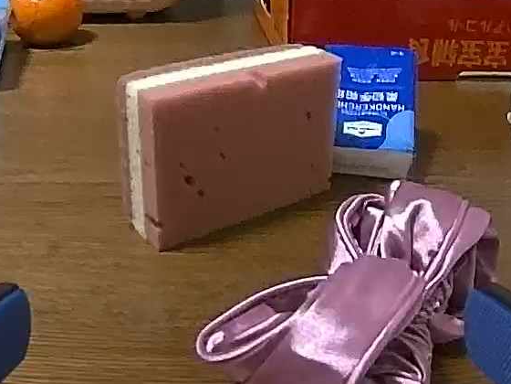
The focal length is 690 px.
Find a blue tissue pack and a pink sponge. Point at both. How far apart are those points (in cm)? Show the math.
Blue tissue pack: pixel (377, 106), depth ~ 35.5 cm
Pink sponge: pixel (226, 143), depth ~ 29.0 cm
Offset across the image ~ 7.9 cm
Depth offset = 35.5 - 29.0 = 6.5 cm
Distance = sqrt(offset across the image**2 + depth offset**2) = sqrt(7.9**2 + 6.5**2) = 10.2 cm
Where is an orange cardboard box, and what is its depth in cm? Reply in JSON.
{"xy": [454, 24], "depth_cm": 48.5}
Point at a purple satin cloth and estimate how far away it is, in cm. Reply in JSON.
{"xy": [372, 316], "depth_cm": 17.8}
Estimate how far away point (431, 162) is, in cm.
37.5
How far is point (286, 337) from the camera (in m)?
0.175
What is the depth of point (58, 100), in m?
0.447
